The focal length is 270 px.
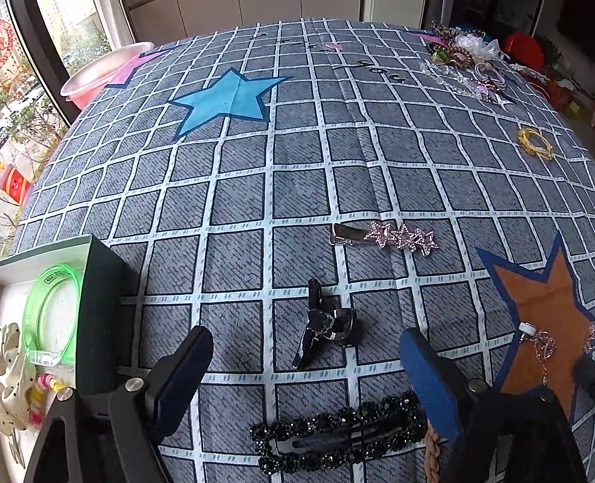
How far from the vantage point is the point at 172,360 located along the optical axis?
8.1 centimetres

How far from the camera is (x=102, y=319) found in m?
0.118

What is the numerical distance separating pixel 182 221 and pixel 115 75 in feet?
1.443

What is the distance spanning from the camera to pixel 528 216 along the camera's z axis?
0.155m

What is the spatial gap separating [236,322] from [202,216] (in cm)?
7.3

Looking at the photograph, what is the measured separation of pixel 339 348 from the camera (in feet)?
0.401

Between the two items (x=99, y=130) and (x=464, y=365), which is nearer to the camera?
(x=464, y=365)

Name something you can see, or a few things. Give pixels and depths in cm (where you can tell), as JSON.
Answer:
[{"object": "table", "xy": [301, 167], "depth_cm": 18.0}, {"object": "big window", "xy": [17, 102]}, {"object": "braided bracelet", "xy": [431, 451]}]

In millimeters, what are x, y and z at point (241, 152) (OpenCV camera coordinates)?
(-42, -67, 192)

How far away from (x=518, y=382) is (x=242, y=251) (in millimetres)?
184

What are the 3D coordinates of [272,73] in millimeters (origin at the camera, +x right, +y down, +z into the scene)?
(-29, -188, 259)

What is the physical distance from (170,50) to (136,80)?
4.82 inches

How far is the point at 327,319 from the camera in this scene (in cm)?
11.6

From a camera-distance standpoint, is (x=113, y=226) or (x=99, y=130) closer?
(x=113, y=226)

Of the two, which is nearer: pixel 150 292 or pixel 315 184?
pixel 150 292

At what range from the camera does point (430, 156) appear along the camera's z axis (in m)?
0.184

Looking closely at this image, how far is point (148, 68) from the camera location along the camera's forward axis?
32.5 cm

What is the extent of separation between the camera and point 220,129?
8.27 inches
